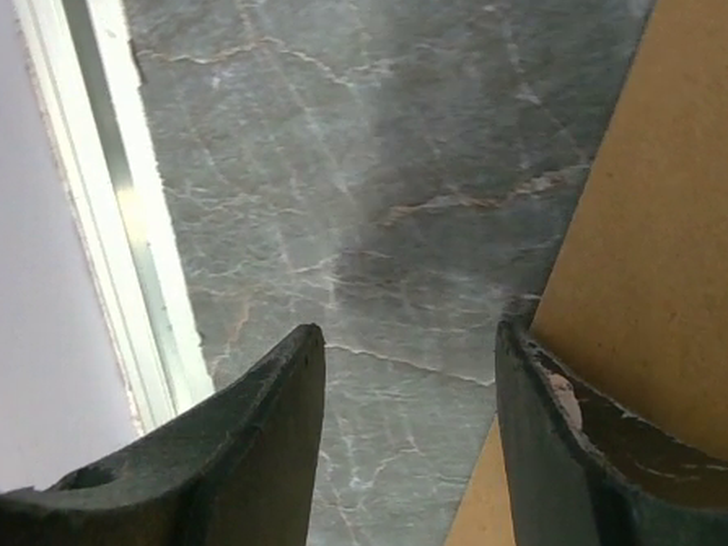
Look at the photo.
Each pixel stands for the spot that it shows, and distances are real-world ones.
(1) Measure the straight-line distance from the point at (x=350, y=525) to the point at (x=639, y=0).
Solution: 15.5 centimetres
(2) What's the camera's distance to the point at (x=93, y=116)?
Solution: 19.1 centimetres
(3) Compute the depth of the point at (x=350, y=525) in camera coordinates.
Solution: 20.1 centimetres
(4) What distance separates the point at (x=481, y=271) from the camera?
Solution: 14.4 centimetres
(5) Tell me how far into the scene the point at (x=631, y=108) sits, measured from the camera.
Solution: 11.5 centimetres
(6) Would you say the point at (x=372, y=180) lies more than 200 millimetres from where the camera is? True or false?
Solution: false
